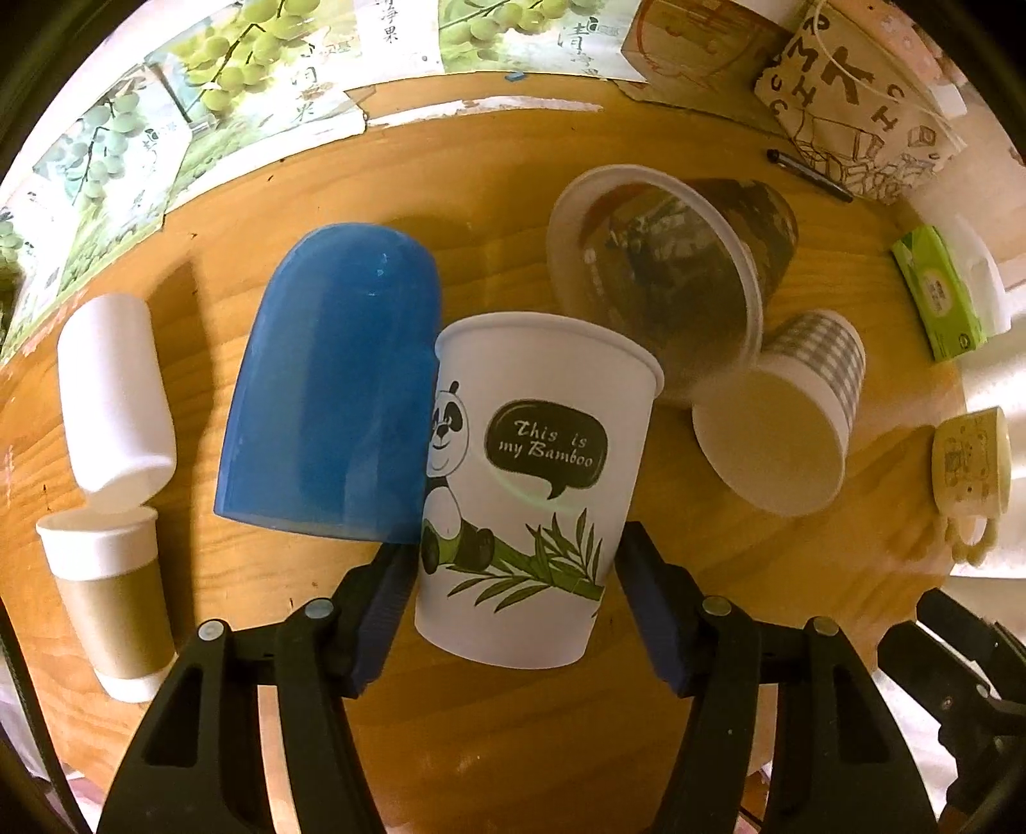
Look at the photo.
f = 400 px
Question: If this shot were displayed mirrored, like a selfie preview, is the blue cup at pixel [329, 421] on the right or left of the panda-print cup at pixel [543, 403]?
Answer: right

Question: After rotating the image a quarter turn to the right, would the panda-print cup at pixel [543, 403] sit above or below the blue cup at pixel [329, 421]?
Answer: below

